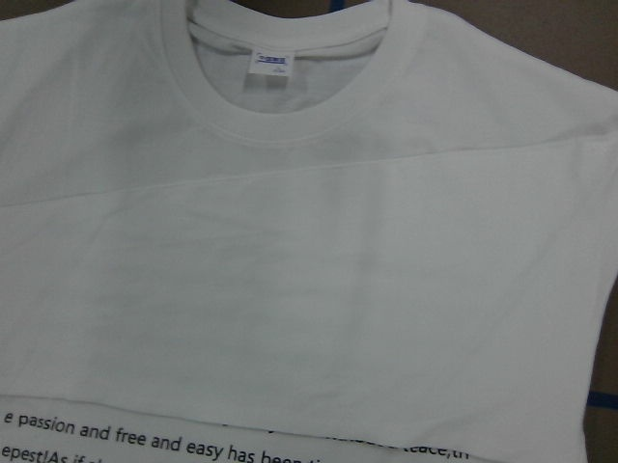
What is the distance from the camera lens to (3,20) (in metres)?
0.342

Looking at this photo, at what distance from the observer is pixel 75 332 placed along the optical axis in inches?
12.37

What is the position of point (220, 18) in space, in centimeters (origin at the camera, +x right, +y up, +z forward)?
(-6.7, 15.8, 33.3)

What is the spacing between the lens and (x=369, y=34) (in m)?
0.325

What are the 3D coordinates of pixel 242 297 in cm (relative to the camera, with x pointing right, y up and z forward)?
(-4.7, -4.7, 31.0)

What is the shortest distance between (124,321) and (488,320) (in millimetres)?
250

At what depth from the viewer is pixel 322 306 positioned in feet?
1.006

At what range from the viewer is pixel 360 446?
0.300 meters

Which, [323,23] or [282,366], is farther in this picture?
[323,23]

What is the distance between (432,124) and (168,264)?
0.693ft

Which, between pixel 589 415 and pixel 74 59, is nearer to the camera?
pixel 589 415

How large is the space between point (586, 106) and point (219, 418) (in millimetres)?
334

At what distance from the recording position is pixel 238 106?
12.81 inches

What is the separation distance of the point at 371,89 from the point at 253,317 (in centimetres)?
18.2

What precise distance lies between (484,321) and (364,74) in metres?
0.192

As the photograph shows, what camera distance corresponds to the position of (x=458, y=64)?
1.050 ft

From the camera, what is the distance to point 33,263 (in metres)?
0.321

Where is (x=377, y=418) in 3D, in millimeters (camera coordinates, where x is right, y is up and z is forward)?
(45, -126, 298)

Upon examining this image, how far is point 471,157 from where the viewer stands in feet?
1.027

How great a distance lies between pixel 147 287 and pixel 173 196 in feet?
0.221
